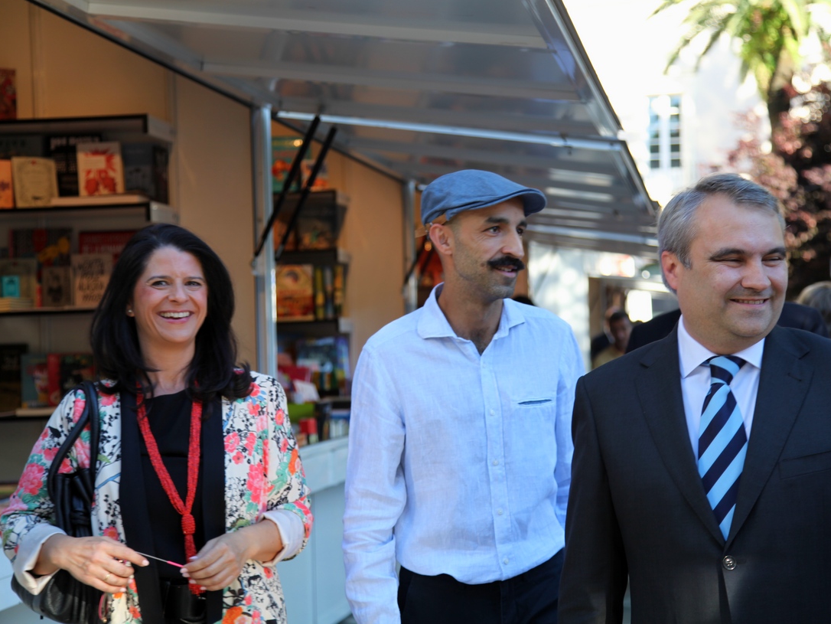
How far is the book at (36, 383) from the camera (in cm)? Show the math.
Endpoints: (33, 353), (35, 407)
Physical size ≈ 32.3 cm
Size in the image = √((35 - 33)² + (407 - 353)²) = 54 px
Focal length ≈ 1030 px
Distance = focal length × physical size / size in the image = 1030 × 32.3 / 54 = 616.1 cm
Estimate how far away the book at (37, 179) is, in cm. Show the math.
Endpoints: (34, 156), (34, 207)
Physical size ≈ 28.9 cm
Size in the image = 207 - 156 = 51 px
Distance = focal length × physical size / size in the image = 1030 × 28.9 / 51 = 583.7 cm
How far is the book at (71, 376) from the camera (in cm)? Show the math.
Endpoints: (56, 353), (56, 406)
Physical size ≈ 31.7 cm
Size in the image = 406 - 353 = 53 px
Distance = focal length × physical size / size in the image = 1030 × 31.7 / 53 = 616.1 cm
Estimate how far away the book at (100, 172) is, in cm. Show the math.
Endpoints: (100, 142), (100, 195)
Physical size ≈ 30.4 cm
Size in the image = 195 - 142 = 53 px
Distance = focal length × physical size / size in the image = 1030 × 30.4 / 53 = 590.8 cm
